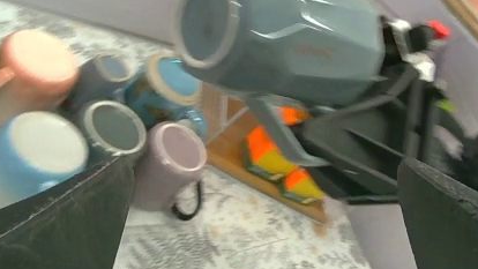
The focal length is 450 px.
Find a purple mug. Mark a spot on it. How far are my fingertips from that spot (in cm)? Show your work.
Where the fingertips would meet: at (263, 168), depth ≈ 14.9 cm
Purple mug: at (173, 162), depth ≈ 53.7 cm
Forward = object depth - fingertip depth = 53.7 - 14.9 = 38.8 cm
Right of the fingertips ≈ -11.0 cm
Down from the fingertips ≈ 3.9 cm
Total distance = √(forward² + right² + down²) = √(38.8² + (-11.0)² + 3.9²) = 40.5 cm
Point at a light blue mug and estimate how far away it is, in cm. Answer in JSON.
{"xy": [37, 150], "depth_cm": 41.0}
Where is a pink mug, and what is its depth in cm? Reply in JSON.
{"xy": [35, 74], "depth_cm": 46.3}
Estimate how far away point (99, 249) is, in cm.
12.3
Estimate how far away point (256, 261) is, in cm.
66.6
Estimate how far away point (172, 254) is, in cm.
56.9
